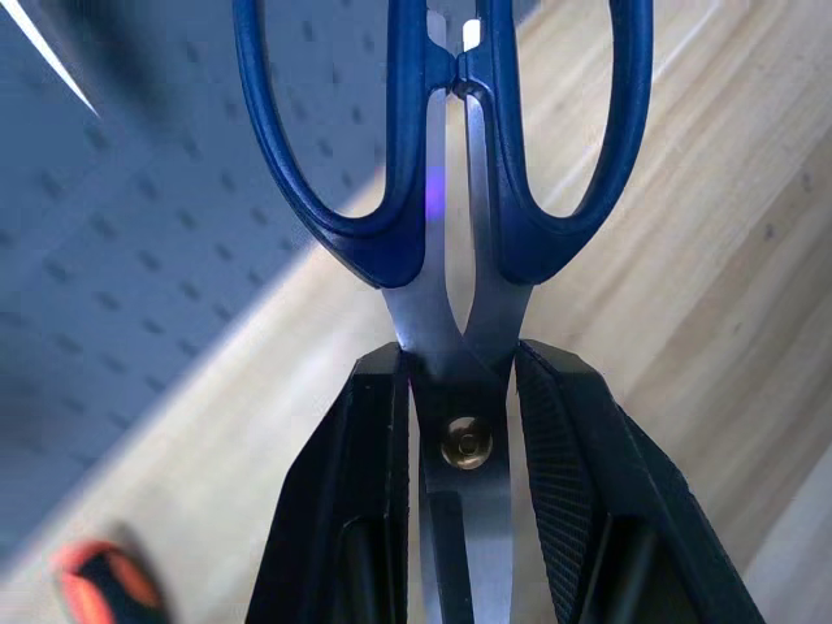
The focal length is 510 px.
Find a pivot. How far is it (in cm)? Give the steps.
Position in the image: (464, 442)
Opposite edges: (466, 416), (466, 469)
Apparent size = 469 - 416 = 53 px
True size ≈ 1.0 cm
Depth = focal length × true size / apparent size = 510 × 1.0 / 53 = 9.6 cm
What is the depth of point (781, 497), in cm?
16.4
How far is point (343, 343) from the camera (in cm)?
24.8
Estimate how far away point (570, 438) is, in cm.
6.9
